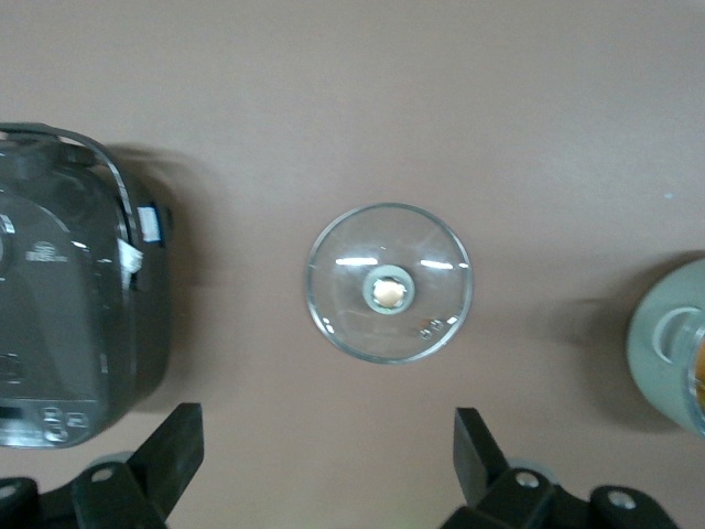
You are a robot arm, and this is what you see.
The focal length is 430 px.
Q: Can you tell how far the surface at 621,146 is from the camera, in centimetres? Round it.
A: roughly 58 centimetres
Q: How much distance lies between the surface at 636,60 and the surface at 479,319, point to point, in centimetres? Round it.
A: roughly 41 centimetres
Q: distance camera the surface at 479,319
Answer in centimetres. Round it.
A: roughly 63 centimetres
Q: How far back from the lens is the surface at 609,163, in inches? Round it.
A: roughly 23 inches
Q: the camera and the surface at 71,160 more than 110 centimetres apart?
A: nope
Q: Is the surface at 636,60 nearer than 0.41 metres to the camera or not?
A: nope
